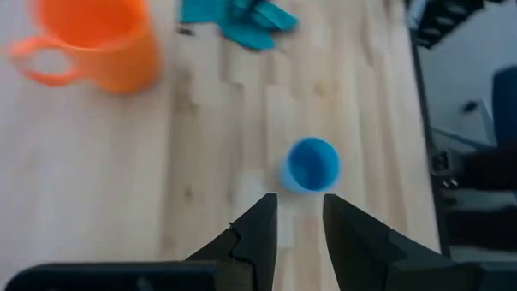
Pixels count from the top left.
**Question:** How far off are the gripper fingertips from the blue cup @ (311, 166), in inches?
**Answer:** 14.6 in

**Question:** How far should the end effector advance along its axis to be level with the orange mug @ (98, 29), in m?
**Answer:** 0.213 m

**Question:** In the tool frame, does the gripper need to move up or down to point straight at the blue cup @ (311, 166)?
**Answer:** Down

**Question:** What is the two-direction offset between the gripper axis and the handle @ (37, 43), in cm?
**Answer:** 21.2 cm to the left, 6.6 cm up

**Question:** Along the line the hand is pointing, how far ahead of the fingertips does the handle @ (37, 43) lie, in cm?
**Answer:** 15.2 cm

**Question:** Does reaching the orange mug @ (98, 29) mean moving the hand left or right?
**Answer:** Left

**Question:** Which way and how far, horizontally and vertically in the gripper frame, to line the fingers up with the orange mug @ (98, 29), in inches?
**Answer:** 7.7 in to the left, 3.2 in up

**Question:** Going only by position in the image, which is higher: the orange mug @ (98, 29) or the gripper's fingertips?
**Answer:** The orange mug @ (98, 29)

